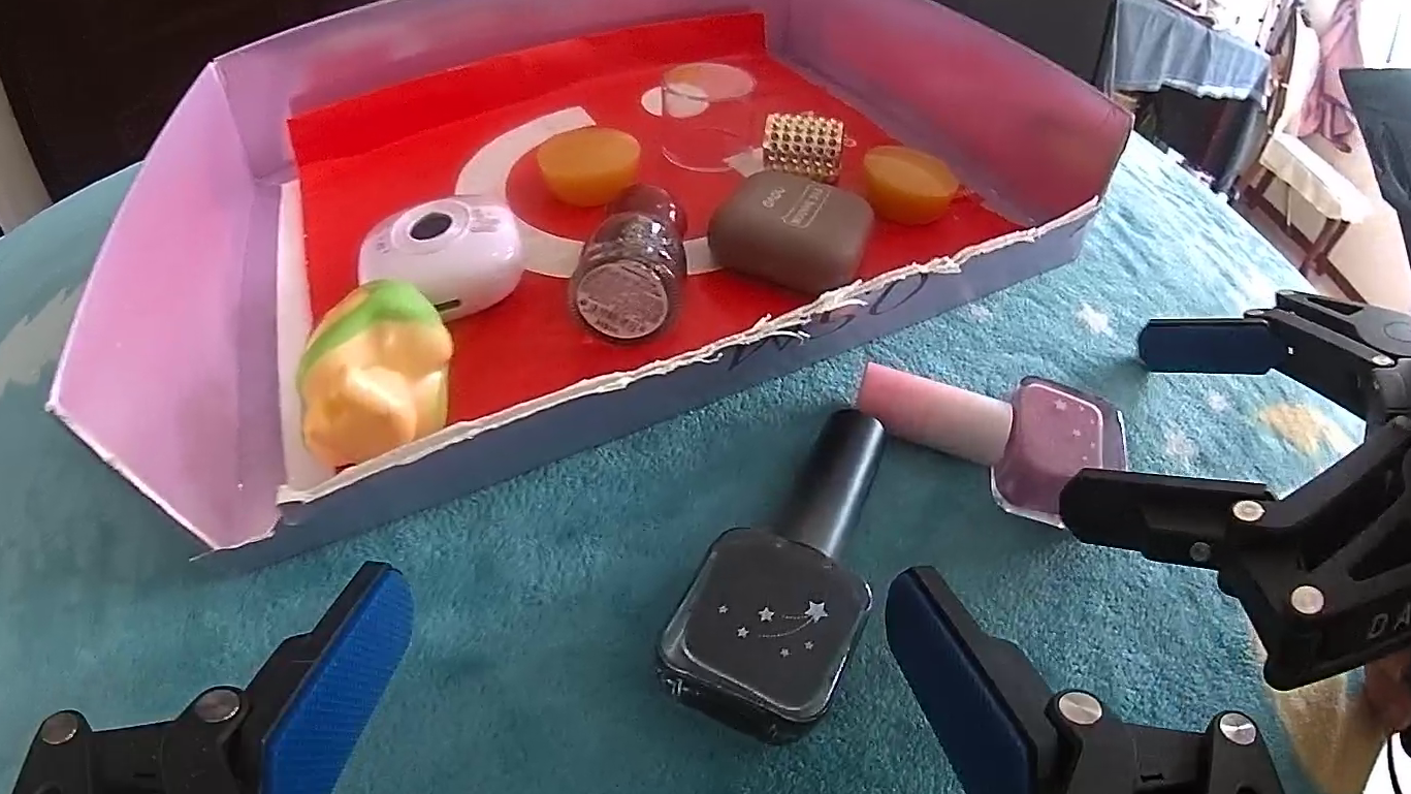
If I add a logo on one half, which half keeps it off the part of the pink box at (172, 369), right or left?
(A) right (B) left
A
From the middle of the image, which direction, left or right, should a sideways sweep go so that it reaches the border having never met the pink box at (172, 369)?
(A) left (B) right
B
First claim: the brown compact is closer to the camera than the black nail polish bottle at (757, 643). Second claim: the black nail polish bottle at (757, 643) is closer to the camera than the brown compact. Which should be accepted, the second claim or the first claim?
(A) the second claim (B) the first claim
A
